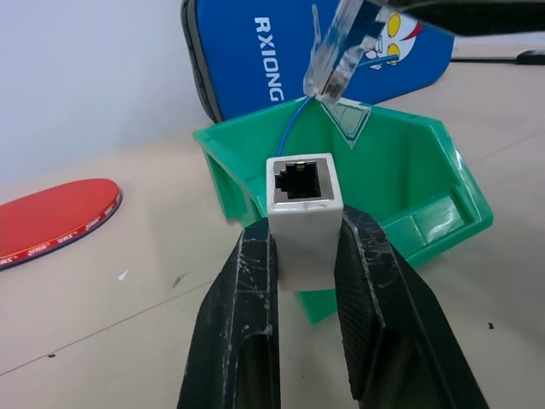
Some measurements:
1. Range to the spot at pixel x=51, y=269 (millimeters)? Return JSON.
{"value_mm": 281}
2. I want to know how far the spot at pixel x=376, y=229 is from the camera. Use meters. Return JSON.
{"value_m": 0.079}
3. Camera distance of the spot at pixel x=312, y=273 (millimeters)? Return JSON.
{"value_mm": 94}
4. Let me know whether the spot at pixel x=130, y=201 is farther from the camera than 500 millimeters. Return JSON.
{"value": false}
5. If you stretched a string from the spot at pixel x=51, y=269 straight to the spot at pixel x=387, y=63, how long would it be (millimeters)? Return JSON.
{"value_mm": 448}
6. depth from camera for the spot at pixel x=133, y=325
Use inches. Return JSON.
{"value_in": 8.0}
